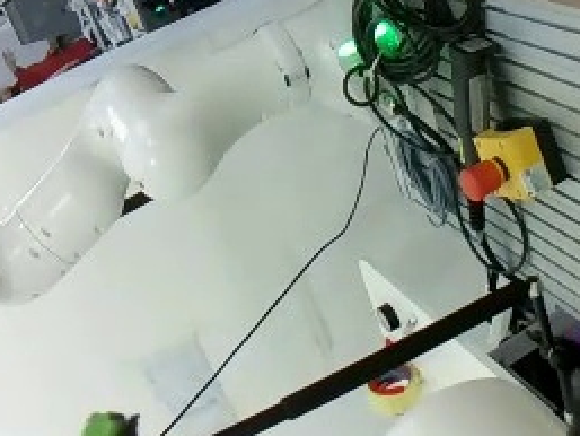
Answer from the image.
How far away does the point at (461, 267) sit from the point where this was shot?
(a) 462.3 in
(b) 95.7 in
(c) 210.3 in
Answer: b
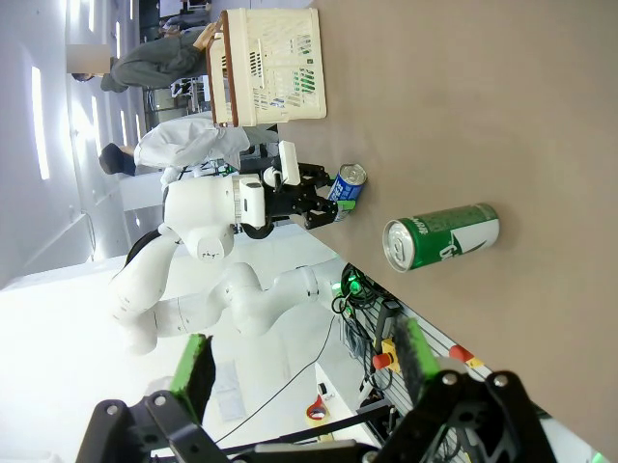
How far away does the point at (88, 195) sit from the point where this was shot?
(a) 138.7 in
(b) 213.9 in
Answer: a
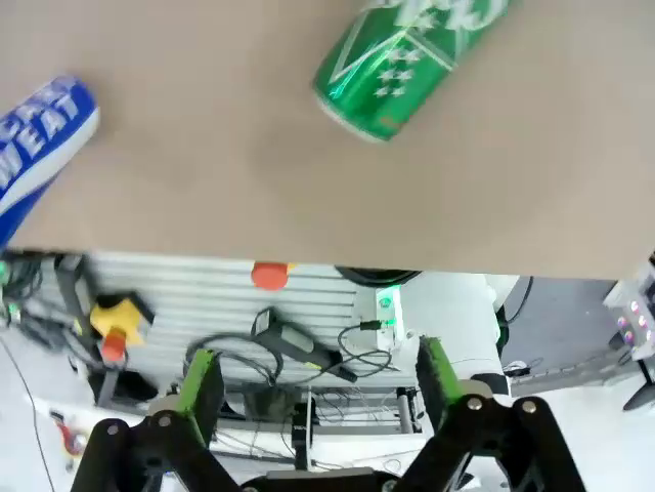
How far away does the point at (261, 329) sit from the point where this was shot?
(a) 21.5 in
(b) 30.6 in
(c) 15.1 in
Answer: a
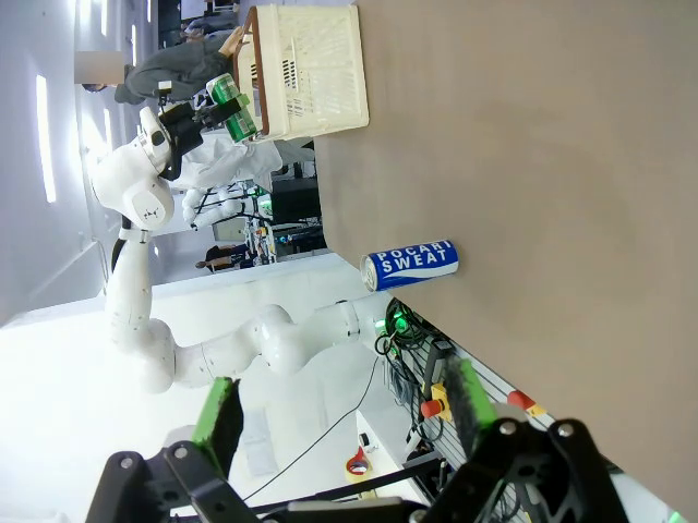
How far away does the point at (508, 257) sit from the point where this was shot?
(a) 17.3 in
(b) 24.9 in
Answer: a
